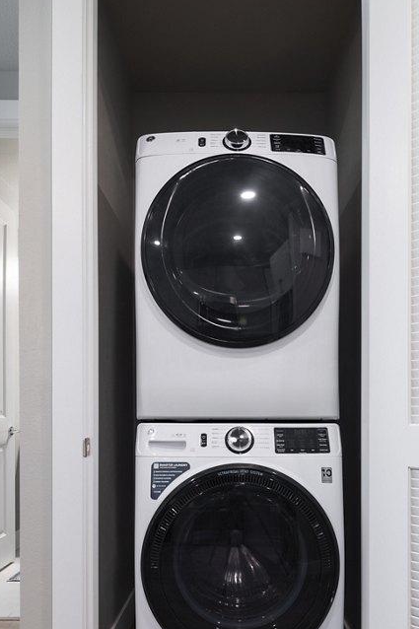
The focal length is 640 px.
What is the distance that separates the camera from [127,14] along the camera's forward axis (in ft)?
7.90

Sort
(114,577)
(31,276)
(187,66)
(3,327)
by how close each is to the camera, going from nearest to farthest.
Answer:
(31,276) → (114,577) → (187,66) → (3,327)

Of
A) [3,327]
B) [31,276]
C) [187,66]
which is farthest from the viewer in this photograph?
[3,327]

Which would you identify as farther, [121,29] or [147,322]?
[121,29]

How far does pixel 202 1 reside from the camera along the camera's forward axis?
2302mm

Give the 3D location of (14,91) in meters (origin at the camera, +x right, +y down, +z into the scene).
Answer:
(-0.92, -1.05, 3.08)

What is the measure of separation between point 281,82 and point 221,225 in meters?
1.34

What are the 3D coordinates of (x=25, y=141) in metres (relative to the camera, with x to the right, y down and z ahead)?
(-0.49, -0.46, 1.73)

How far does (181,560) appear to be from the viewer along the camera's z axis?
179cm

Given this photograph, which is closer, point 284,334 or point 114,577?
point 284,334

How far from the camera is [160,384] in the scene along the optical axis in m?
1.88

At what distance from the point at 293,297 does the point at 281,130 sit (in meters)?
1.42

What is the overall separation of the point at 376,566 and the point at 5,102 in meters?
2.54

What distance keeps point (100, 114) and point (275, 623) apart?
1737mm

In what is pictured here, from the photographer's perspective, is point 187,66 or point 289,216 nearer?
point 289,216

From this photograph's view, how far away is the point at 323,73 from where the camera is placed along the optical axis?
9.32 ft

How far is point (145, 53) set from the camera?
269 cm

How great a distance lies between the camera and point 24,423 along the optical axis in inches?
66.2

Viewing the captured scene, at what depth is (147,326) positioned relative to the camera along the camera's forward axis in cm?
189

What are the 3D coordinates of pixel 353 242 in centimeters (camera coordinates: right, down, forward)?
(56, -28, 247)

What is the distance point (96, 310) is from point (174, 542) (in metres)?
0.69

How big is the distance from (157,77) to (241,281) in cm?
146

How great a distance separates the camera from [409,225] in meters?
1.60
